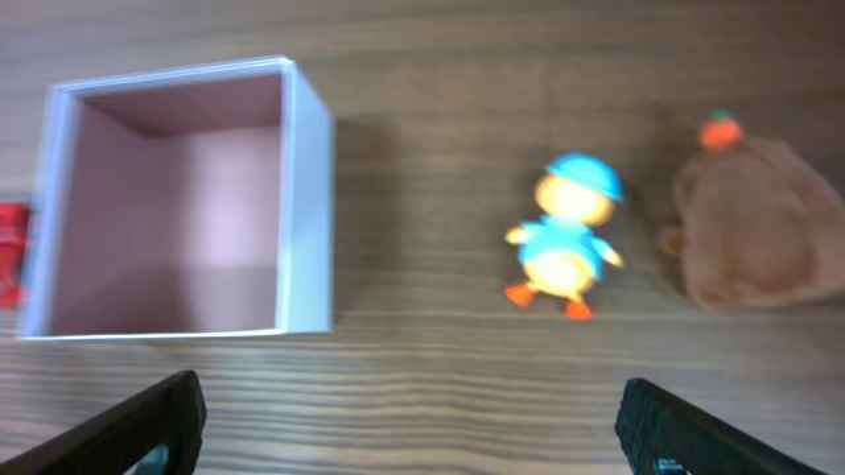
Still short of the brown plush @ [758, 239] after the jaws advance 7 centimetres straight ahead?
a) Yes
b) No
a
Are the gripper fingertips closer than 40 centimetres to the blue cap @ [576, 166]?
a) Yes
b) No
a
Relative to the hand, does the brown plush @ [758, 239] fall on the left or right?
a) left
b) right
b
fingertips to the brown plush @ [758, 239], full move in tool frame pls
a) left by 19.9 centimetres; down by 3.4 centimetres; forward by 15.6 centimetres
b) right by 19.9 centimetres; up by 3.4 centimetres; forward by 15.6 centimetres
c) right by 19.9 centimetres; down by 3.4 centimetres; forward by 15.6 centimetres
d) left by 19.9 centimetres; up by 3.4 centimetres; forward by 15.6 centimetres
c
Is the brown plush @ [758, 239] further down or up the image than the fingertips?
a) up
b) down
a
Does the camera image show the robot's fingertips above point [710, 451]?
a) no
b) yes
b
